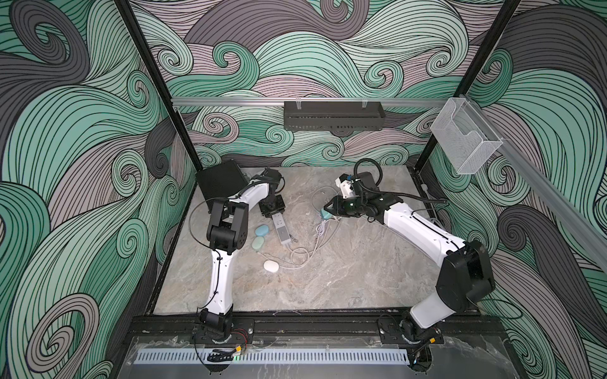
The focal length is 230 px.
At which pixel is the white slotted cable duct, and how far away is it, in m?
(144, 357), 0.707 m
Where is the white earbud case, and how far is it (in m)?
(271, 265), 0.878 m
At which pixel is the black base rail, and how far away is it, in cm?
(257, 327), 76.4 cm
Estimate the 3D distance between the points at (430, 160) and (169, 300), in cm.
130.2
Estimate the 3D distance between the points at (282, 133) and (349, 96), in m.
0.351
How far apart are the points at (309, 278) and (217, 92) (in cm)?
84.1
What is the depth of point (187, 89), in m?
0.948
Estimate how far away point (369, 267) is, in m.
0.892
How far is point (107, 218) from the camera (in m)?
0.671
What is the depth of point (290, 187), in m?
1.160
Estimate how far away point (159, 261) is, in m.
0.927
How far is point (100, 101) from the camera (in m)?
0.648
